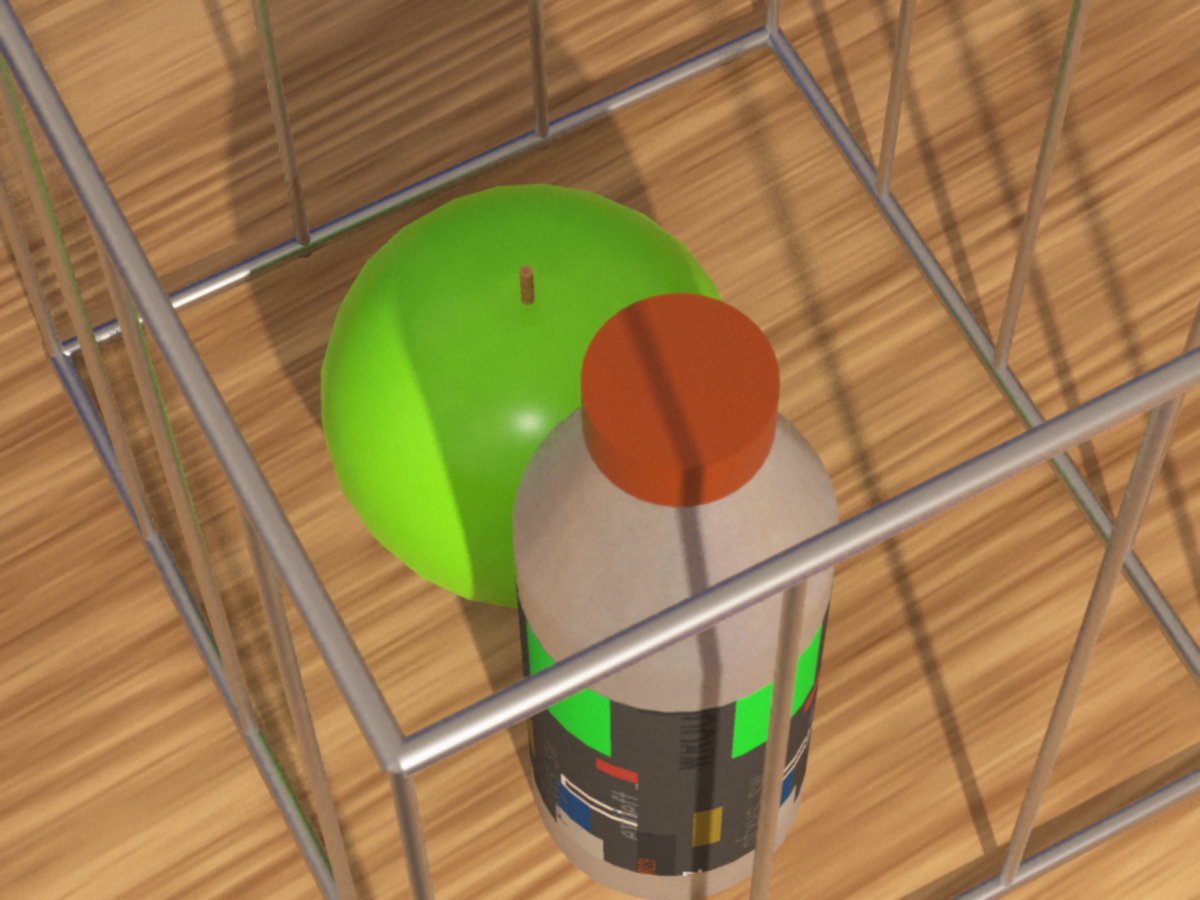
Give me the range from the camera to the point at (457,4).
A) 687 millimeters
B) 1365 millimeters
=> A
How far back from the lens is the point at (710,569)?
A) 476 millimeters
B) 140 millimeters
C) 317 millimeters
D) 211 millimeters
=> A
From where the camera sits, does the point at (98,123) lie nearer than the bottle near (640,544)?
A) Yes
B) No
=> B
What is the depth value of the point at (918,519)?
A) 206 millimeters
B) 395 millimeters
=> B
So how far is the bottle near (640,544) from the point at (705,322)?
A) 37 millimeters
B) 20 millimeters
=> A
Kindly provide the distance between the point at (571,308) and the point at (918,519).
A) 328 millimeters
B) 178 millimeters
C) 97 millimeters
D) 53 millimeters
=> B
